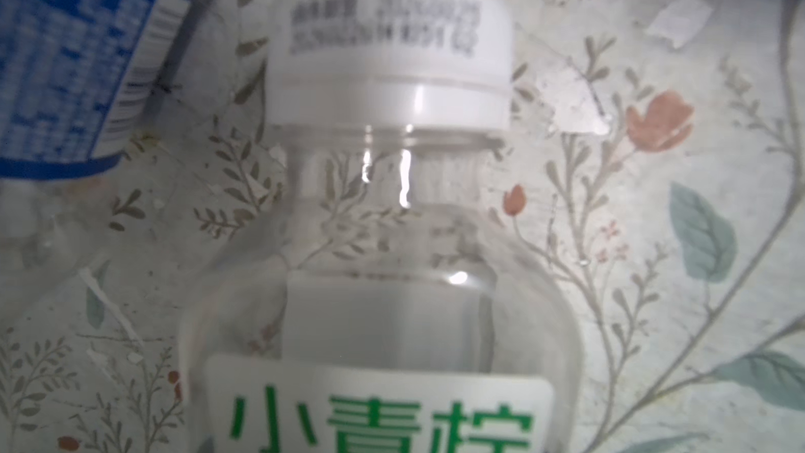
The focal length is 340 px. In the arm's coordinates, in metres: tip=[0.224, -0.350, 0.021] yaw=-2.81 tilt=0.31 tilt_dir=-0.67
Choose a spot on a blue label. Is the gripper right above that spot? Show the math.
Blue label: at (26, 23)
Going straight down, the gripper lands at: (369, 405)
Error right in the picture: about -0.040 m
Error up in the picture: about 0.086 m
Picture right, in the arm's axes = (cos(yaw), sin(yaw)) = (cos(-2.81), sin(-2.81)) = (-0.946, -0.326)
Picture up, in the arm's axes = (-sin(yaw), cos(yaw)) = (0.326, -0.946)
Move = error right * picture right + error up * picture up = -0.040 * (-0.946, -0.326) + 0.086 * (0.326, -0.946) = (0.066, -0.068) m
Goal = tip + move = (0.224, -0.350) + (0.066, -0.068) = (0.290, -0.418) m
Distance to move = sqrt(0.066^2 + (-0.068)^2) = 0.095 m
Lined up (within 0.02 m)? 0.095 >= 0.02, so no
